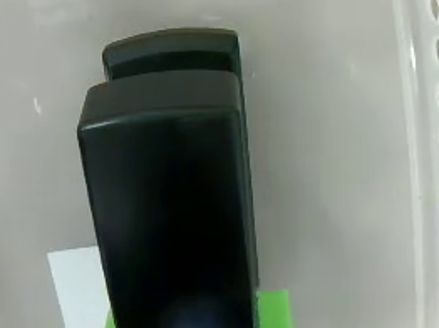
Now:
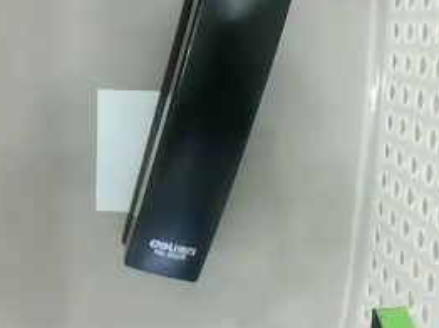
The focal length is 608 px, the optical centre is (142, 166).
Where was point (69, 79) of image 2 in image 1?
[8, 246]
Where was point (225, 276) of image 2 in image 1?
out of view
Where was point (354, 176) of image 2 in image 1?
[411, 291]
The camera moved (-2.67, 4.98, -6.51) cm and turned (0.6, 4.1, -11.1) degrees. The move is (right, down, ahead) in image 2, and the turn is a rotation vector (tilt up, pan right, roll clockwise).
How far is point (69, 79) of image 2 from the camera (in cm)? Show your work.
In image 1: (8, 246)
Lens distortion: small
With the camera's turn undone = (8, 246) rotated by (-0.6, -4.1, 11.1) degrees = (-52, 222)
Disparity in y = 222 - 79 = 143 px
Pixels from centre = 222 - 166 = 56 px
Depth = (focal length × move down - pixels from centre × move ahead) / disparity = (608 × 4.98 - 56 × (-6.51)) / 143 = (3027.84 - (-364.56)) / 143 = 3392.4 / 143 = 23.7 cm
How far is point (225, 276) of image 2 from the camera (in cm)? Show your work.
In image 1: out of view, so can't triangulate
Depth ≈ 25.2 cm
